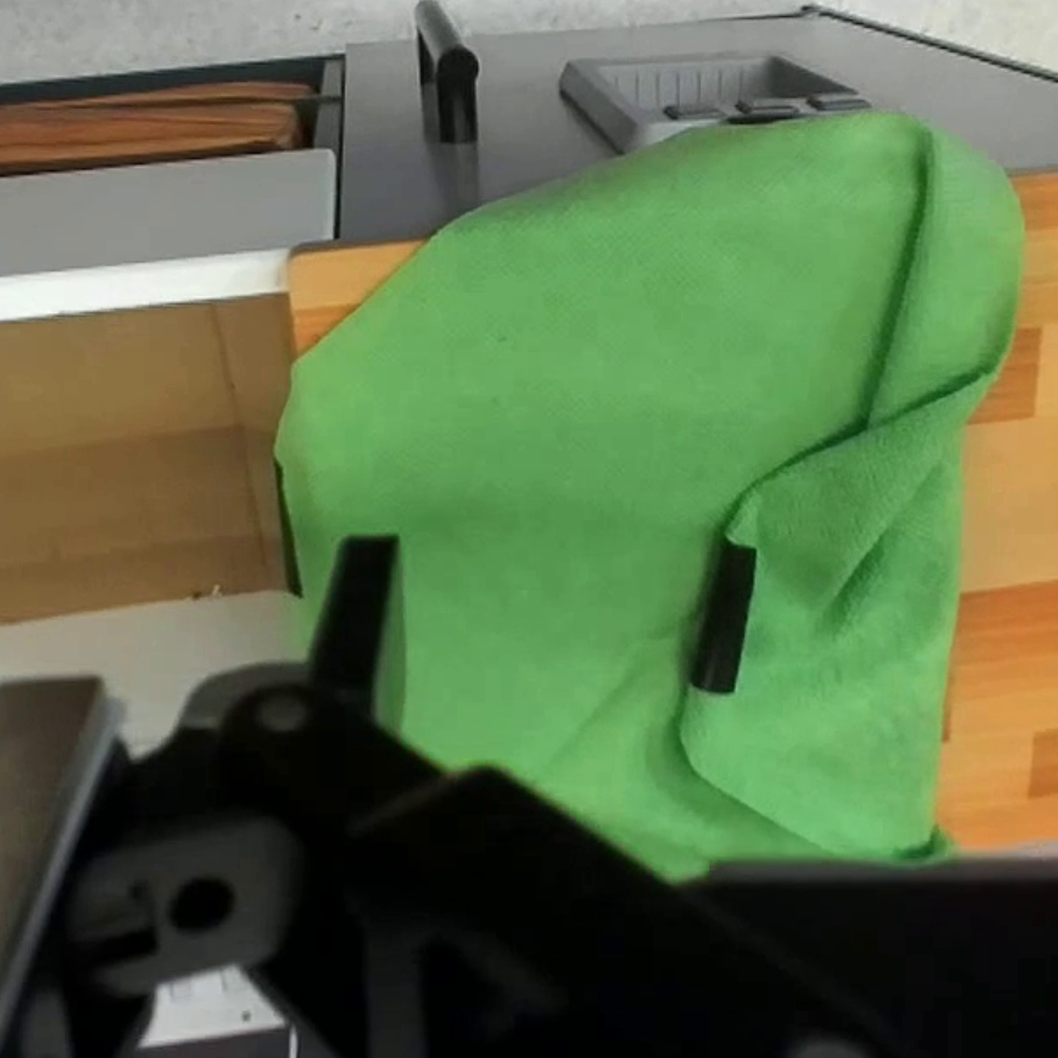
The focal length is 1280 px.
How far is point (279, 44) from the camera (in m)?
0.863
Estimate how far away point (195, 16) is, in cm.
85.1
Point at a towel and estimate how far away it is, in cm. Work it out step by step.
Pixel: (654, 380)
Opposite edges: (280, 431), (958, 517)
Apparent span = √((958 - 280)² + (517 - 431)²) = 683 px
True span ≈ 20.8 cm
Distance = focal length · true span / apparent span = 1280 · 20.8 / 683 = 39.0 cm
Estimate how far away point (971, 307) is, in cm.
36.3
